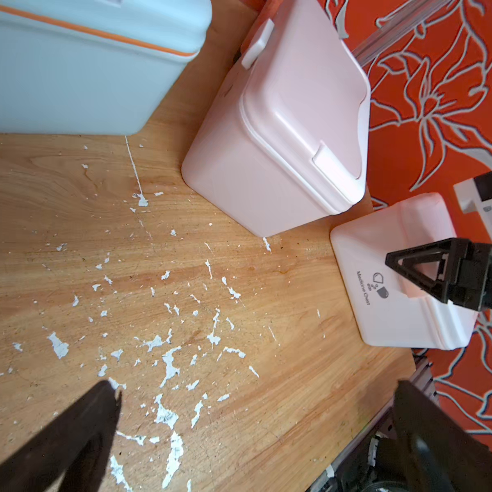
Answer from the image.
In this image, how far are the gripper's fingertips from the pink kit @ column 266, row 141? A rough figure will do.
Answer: About 19 centimeters from the pink kit @ column 266, row 141.
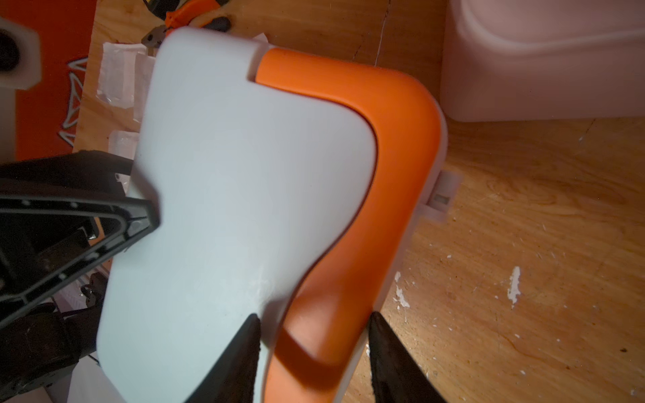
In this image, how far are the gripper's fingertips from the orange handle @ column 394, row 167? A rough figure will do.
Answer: About 7 centimeters from the orange handle @ column 394, row 167.
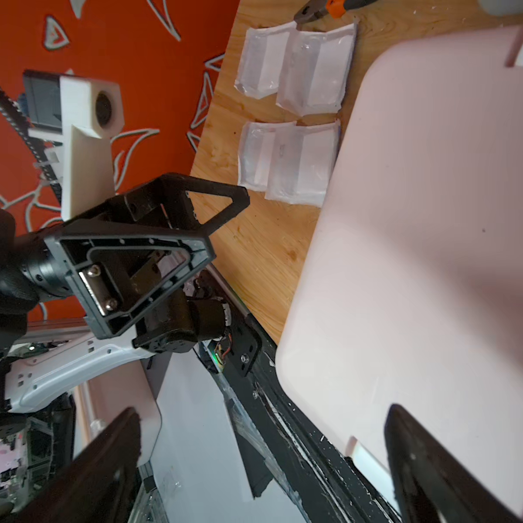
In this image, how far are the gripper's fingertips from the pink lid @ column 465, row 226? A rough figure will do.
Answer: About 11 centimeters from the pink lid @ column 465, row 226.
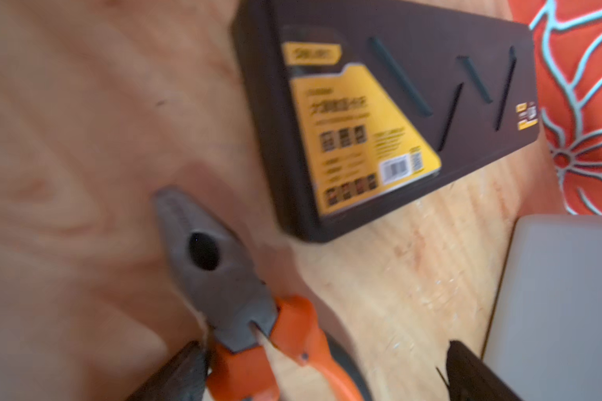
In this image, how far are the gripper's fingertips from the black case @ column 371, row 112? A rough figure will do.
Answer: About 9 centimeters from the black case @ column 371, row 112.
